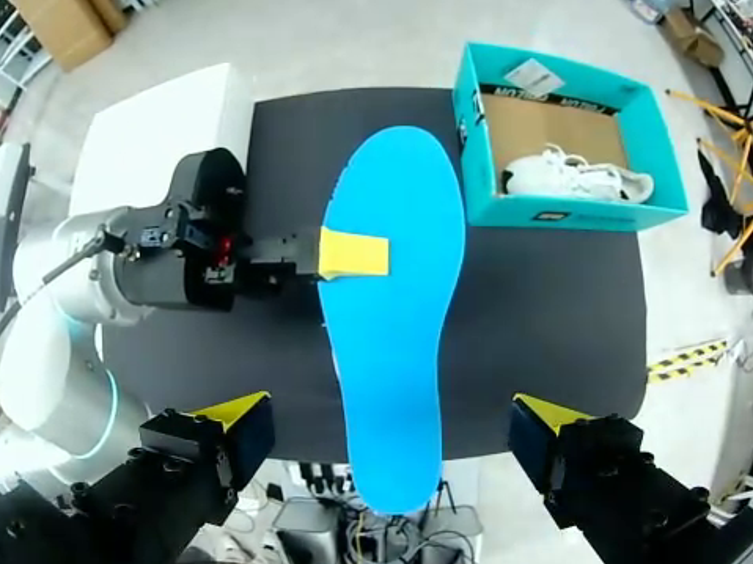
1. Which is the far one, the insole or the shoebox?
The shoebox
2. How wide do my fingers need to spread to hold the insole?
2.8 inches
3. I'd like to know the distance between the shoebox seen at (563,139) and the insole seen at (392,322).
23.8 inches
